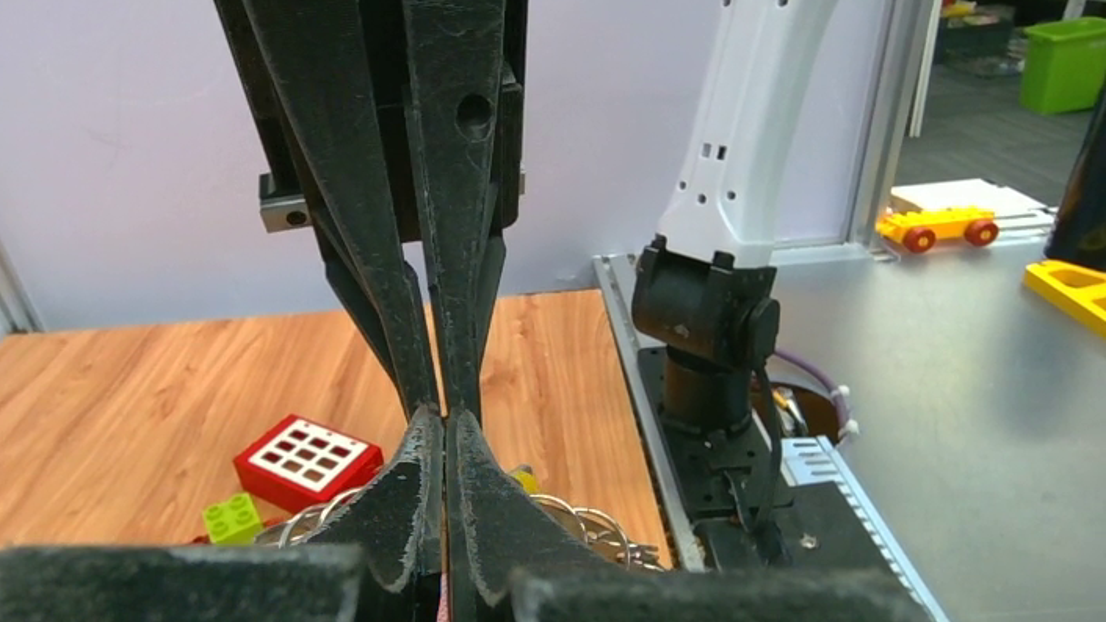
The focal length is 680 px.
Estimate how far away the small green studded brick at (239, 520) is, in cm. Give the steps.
Real size ≈ 3.3 cm
Edge pixels: (208, 535), (257, 512)
Apparent size = sqrt((257 - 208)^2 + (535 - 512)^2) = 54 px
Distance from the camera = focal length * real size / apparent size = 680 * 3.3 / 54 = 41.6 cm
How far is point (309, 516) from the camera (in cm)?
47.4
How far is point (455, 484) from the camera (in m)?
0.10
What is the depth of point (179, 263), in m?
0.82
